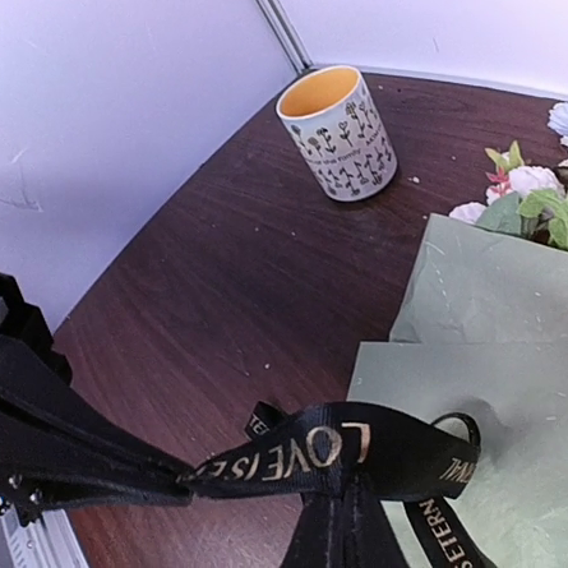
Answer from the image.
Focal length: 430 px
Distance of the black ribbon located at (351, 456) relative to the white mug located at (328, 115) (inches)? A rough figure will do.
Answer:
I'd say 13 inches.
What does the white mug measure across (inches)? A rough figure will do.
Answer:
My estimate is 3 inches.
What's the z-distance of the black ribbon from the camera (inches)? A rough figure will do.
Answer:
Close to 4 inches.
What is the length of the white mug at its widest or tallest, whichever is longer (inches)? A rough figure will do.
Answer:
6 inches.
